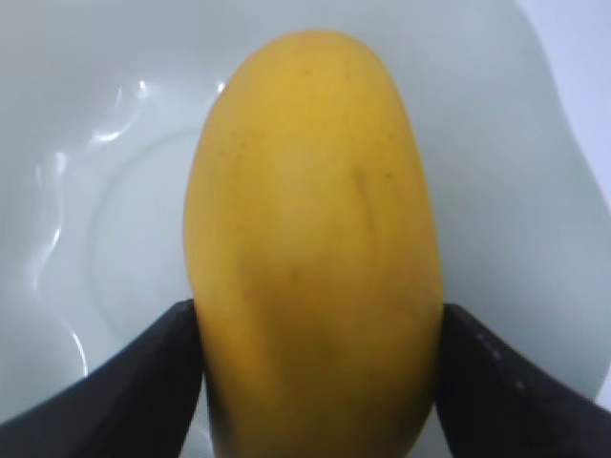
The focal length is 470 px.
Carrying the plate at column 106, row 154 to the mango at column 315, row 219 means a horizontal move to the right in the frame.
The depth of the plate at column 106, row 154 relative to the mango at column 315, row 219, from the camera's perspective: farther.
